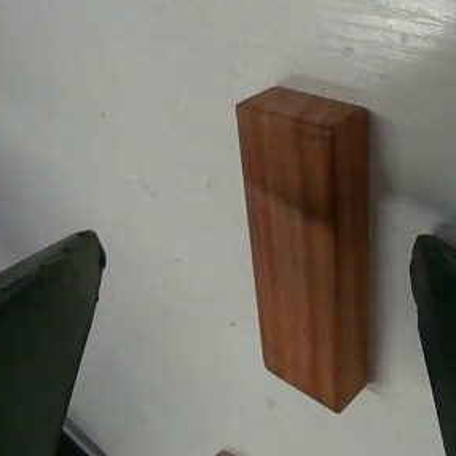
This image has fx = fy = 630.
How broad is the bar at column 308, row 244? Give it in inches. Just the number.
1.2
